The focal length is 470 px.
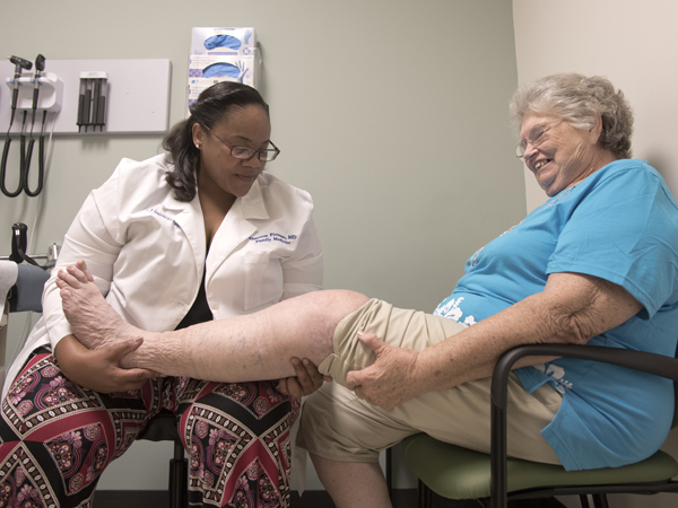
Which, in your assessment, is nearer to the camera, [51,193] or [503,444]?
[503,444]

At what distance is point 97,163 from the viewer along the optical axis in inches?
79.6

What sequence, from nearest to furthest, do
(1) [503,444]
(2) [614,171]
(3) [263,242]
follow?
(1) [503,444] → (2) [614,171] → (3) [263,242]

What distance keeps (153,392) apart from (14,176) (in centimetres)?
144

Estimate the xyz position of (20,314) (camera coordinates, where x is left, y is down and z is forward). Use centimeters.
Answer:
(133, 25, 195)

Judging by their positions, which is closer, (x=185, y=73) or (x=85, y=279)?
(x=85, y=279)

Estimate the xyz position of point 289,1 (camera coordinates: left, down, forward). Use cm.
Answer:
(22, -113, 208)

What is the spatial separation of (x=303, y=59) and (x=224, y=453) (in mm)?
1681

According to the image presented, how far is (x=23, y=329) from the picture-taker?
1.94m

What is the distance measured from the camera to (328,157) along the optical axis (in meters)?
2.02

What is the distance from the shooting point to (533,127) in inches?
50.2

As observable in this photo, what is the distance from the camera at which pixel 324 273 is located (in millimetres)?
1991

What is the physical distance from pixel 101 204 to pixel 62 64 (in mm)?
1162

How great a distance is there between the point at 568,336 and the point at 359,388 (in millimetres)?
411

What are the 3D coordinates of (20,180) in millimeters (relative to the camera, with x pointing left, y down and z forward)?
(1346, -313, 1975)

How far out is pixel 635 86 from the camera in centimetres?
130

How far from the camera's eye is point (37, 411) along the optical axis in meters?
0.97

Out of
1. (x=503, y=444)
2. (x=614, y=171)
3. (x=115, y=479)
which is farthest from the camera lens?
(x=115, y=479)

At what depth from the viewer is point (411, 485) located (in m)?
1.87

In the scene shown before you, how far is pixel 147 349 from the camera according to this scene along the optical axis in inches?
41.4

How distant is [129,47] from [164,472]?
181 centimetres

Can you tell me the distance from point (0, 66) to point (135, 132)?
661mm

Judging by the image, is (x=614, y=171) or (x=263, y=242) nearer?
(x=614, y=171)
